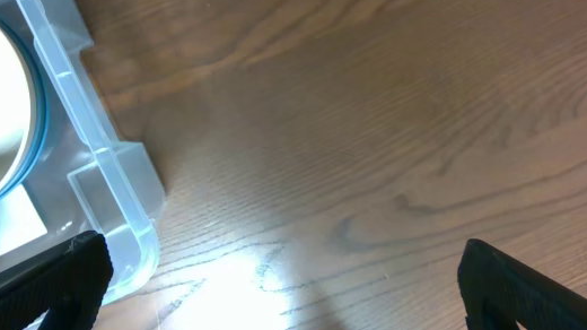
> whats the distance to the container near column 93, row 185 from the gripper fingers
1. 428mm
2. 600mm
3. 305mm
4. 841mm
3. 305mm
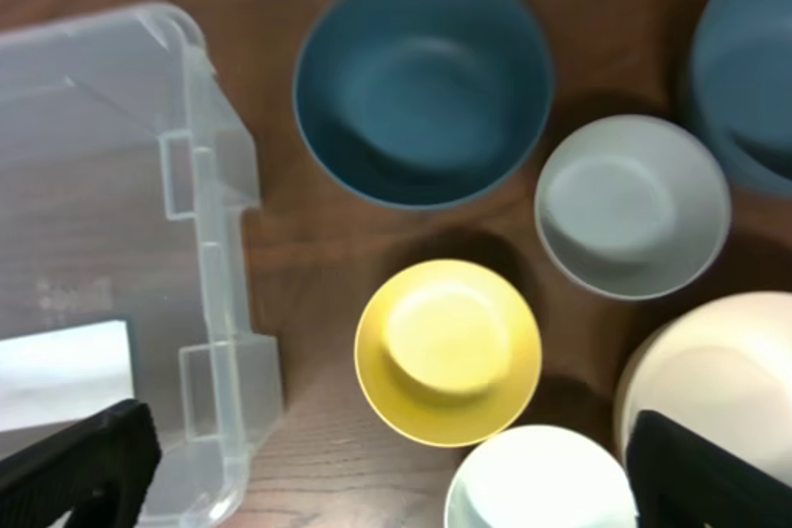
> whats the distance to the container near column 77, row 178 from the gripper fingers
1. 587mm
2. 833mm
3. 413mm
3. 413mm
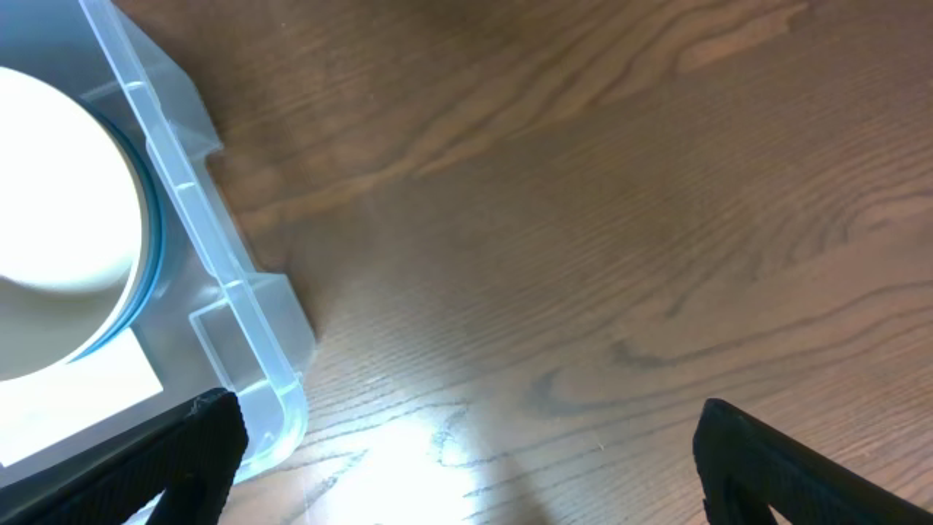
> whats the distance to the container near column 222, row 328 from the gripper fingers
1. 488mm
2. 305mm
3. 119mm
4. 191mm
2. 305mm
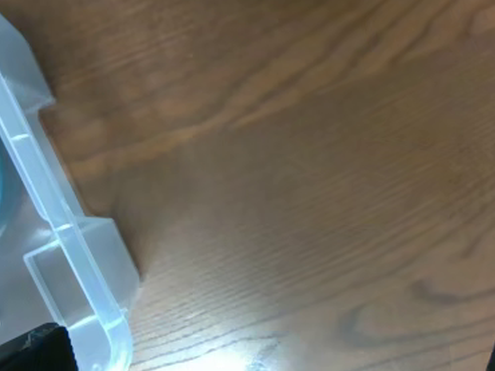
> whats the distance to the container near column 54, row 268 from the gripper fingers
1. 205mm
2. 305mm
2. 305mm
